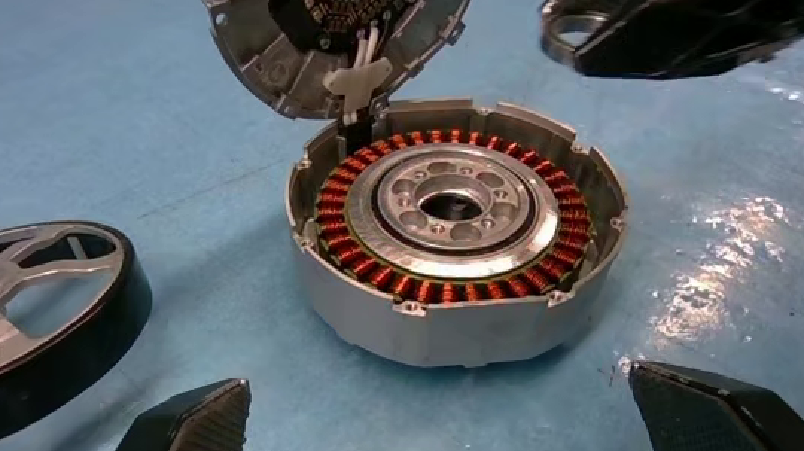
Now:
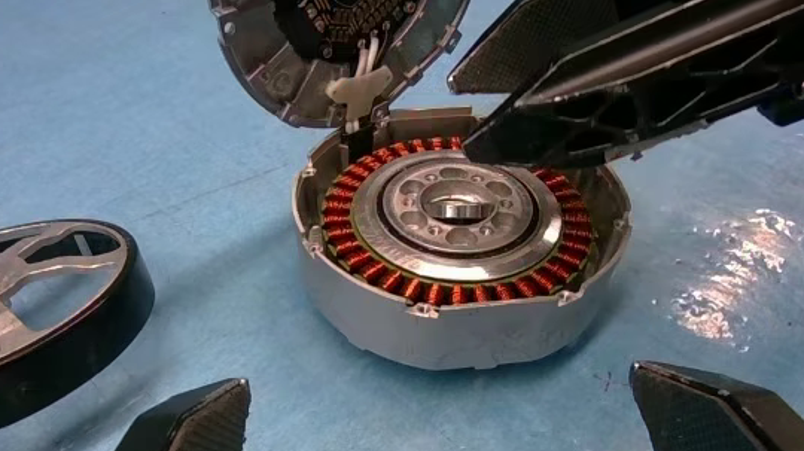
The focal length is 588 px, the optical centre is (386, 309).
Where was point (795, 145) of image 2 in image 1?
[793, 132]
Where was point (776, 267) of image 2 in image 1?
[777, 256]
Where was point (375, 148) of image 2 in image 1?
[373, 140]
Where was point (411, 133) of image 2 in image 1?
[410, 125]
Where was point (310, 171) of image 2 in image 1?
[305, 163]
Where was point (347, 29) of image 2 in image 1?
[346, 19]
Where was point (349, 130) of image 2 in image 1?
[346, 121]
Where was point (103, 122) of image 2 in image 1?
[93, 120]
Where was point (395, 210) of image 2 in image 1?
[389, 205]
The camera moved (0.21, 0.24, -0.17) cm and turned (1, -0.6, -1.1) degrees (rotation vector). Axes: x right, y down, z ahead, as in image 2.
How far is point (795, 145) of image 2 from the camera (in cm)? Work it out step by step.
Match in image 1: (793, 132)
Lens distortion: too large to triangulate
Estimated depth ≈ 24.4 cm
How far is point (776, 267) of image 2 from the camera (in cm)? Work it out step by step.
Match in image 1: (777, 256)
Lens distortion: small
Without the rotation = (777, 256) rotated by (-1, 0.6, 1.1) degrees = (786, 274)
Disparity in x = 786 - 776 = 10 px
Pixels from centre = 786 - 386 = 400 px
Depth = (focal length * move right - pixels from centre * move ahead) / disparity = (588 * 0.21 - 400 * (-0.17)) / 10 = (123.48 - (-68)) / 10 = 191.48 / 10 = 19.1 cm
